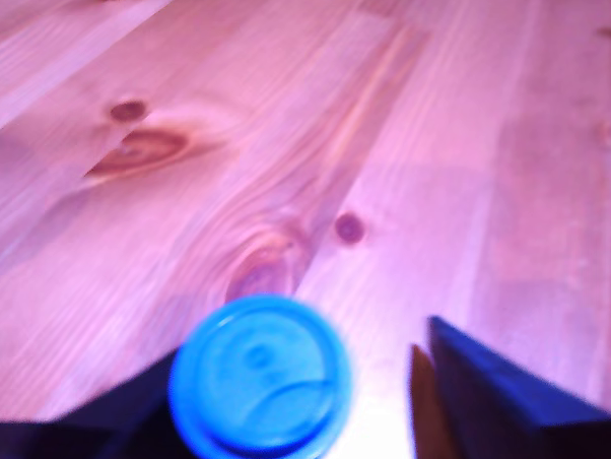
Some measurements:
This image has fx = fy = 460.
I wonder if the spot at (303, 402) is further away from the camera than the spot at (436, 320).
1) No 2) Yes
1
Which is the far one, the spot at (492, 268) or the spot at (85, 55)?
1) the spot at (492, 268) 2) the spot at (85, 55)
2
i need the depth for the spot at (483, 101)
1) 29.6 in 2) 8.5 in 3) 15.9 in
2
Check: the spot at (130, 427) nearer than 8 in to camera?
1) No 2) Yes
2
